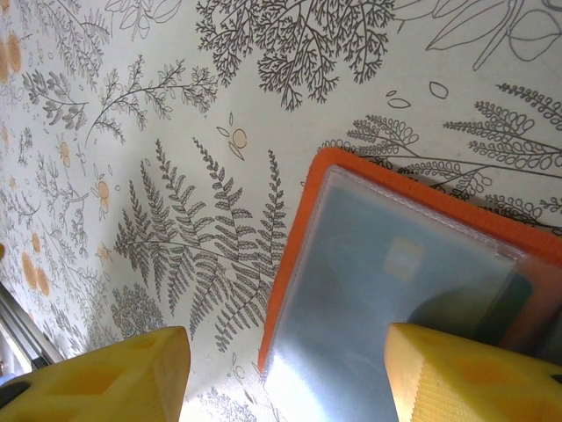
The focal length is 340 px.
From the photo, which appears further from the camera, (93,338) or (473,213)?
(93,338)

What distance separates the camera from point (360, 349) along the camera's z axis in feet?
0.35

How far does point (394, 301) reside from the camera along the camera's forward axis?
97mm

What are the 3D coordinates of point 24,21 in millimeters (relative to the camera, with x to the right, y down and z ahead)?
(-186, -136, 244)

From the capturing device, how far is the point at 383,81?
0.09 metres

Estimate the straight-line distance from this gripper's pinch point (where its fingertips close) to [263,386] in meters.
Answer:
0.07

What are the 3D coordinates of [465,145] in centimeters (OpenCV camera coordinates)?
(4.5, -1.6, 8.4)

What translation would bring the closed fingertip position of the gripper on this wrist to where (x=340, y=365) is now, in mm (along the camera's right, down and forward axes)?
(18, 16, 21)

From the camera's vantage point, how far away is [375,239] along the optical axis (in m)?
0.10

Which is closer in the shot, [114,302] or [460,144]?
[460,144]

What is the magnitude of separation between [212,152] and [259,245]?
0.04m

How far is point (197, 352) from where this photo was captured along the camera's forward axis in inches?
6.99

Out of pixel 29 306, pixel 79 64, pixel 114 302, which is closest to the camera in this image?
pixel 79 64

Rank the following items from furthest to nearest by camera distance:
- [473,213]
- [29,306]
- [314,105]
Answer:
[29,306], [314,105], [473,213]

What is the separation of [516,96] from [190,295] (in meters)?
0.15

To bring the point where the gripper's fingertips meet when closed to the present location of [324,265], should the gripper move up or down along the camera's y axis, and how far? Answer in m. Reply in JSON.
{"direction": "up", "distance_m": 0.018}

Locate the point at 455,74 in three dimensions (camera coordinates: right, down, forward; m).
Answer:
(0.042, -0.033, 0.083)

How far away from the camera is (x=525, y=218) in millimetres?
79

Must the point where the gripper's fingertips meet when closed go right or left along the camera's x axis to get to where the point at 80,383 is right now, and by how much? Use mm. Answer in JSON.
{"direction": "left", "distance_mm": 43}

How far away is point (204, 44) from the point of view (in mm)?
135

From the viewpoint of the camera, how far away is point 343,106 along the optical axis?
0.336ft

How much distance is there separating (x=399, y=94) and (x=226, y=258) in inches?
3.75

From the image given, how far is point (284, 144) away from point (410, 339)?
0.07 meters

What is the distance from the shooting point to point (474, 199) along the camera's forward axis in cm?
8.5

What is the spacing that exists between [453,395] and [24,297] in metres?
0.47

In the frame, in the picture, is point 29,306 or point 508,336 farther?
point 29,306

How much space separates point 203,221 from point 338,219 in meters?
0.07
